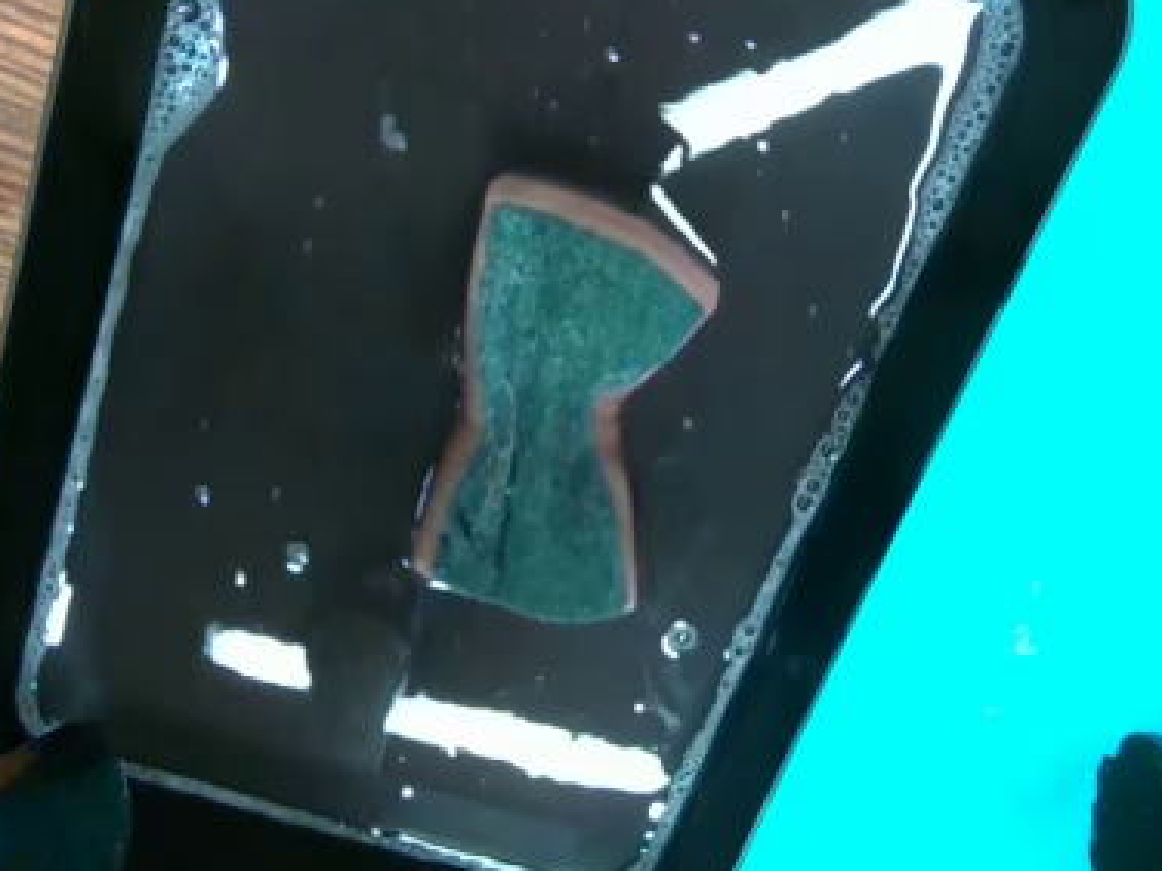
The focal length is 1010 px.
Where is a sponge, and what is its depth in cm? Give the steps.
Position in the image: (591, 294)
Edges: (504, 606), (613, 207)
Apparent span = √((613 − 504)² + (606 − 207)²) = 414 px
Real span ≈ 9.2 cm
Depth = focal length × real span / apparent span = 1010 × 9.2 / 414 = 22.4 cm
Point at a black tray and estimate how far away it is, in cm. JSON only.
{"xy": [242, 866], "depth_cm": 25.0}
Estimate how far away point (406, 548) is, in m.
0.25
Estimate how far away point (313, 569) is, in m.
0.25
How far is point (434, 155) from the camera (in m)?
0.22
